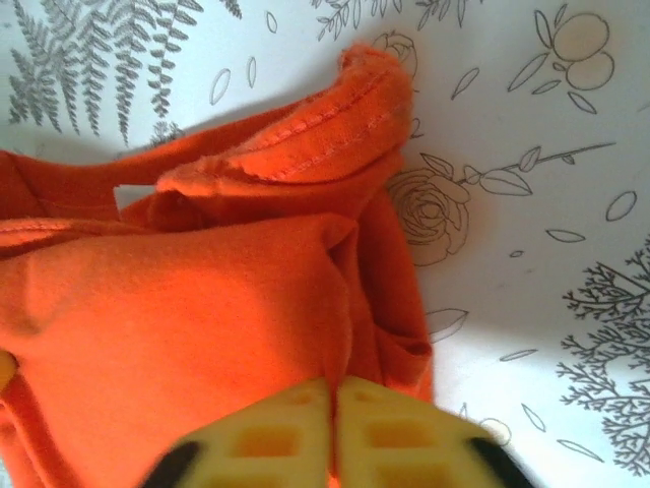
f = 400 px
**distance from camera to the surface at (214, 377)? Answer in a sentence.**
The range from the camera to the surface at (214, 377) is 0.105 m.

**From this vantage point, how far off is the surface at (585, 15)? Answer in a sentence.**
The distance from the camera to the surface at (585, 15) is 0.084 m.

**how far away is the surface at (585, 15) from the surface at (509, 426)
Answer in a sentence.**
The surface at (509, 426) and the surface at (585, 15) are 0.099 m apart.

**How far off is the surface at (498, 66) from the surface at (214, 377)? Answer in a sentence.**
As the crow flies, the surface at (214, 377) to the surface at (498, 66) is 0.105 m.

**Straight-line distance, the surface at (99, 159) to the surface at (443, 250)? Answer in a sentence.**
The surface at (443, 250) lies at a distance from the surface at (99, 159) of about 0.142 m.

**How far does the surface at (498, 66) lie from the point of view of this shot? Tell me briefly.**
The surface at (498, 66) sits 0.092 m from the camera.

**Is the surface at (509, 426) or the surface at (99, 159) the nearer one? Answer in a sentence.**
When the surface at (509, 426) and the surface at (99, 159) are compared by distance to the camera, the closer is the surface at (509, 426).

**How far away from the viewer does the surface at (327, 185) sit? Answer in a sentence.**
Measured from the camera, the surface at (327, 185) is 0.096 m away.

